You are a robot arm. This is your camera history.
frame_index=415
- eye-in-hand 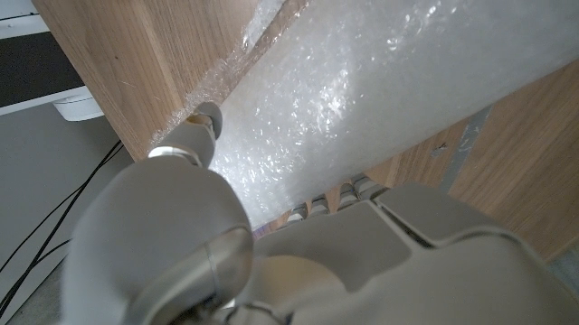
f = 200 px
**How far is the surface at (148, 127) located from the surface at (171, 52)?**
Roughly 10.9 centimeters.

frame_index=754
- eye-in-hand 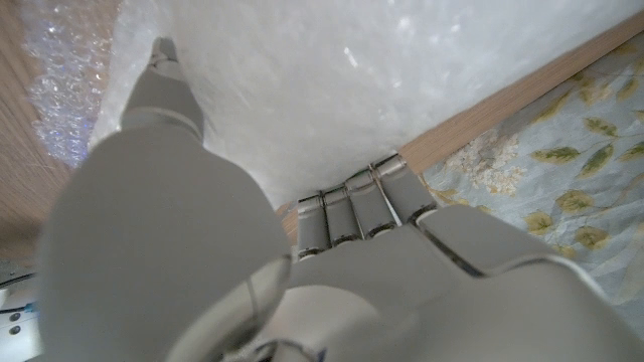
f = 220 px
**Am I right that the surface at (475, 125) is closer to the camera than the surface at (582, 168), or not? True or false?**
false

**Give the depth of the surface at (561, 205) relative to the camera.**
Roughly 30.6 centimeters from the viewpoint.

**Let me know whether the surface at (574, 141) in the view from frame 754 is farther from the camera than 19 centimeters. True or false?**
true

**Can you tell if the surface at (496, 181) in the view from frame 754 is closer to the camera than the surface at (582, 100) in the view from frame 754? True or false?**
false

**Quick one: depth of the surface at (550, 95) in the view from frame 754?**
Maybe 33.2 centimeters.

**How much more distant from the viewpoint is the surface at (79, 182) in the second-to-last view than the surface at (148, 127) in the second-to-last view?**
Approximately 65.3 centimeters.

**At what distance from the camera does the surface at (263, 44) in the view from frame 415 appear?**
Looks like 20.4 centimeters.

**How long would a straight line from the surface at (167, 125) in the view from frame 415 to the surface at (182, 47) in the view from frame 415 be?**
Around 10.2 centimeters.

